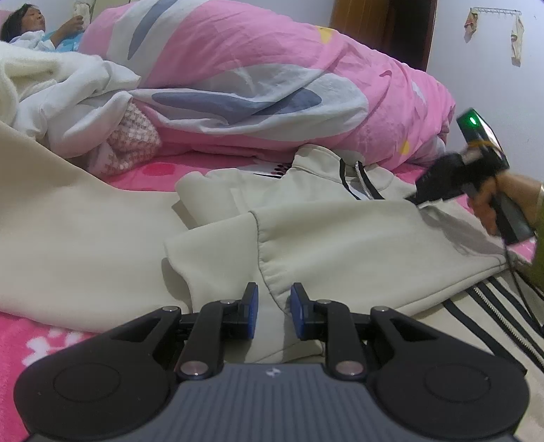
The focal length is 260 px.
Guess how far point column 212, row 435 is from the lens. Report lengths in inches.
approximately 1.5 in

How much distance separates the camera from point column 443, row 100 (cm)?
approximately 68.8 cm

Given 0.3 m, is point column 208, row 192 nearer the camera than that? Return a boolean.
true

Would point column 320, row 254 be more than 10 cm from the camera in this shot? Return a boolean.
true

